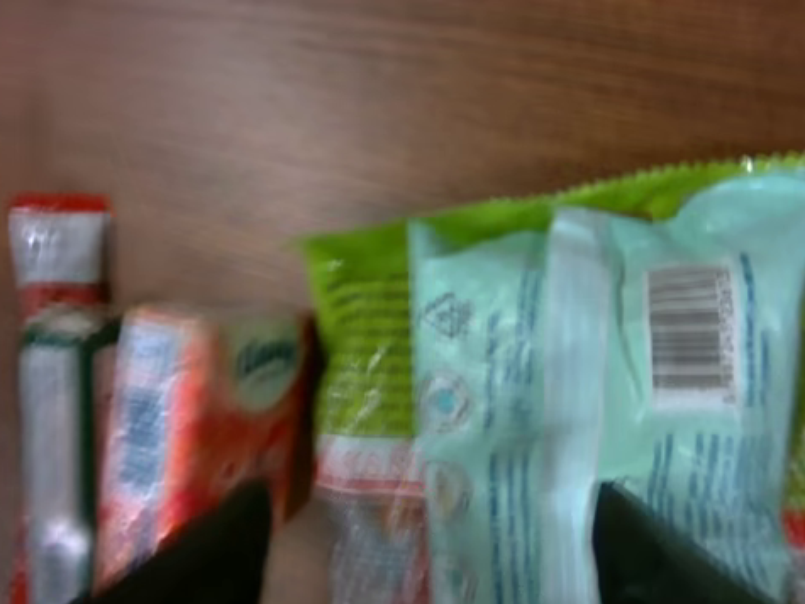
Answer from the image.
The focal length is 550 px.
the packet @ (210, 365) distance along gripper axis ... 1.6 inches.
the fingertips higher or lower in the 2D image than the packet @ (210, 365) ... Lower.
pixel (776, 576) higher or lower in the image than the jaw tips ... Lower.
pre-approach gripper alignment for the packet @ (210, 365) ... 2.1 inches left and 0.1 inches up.
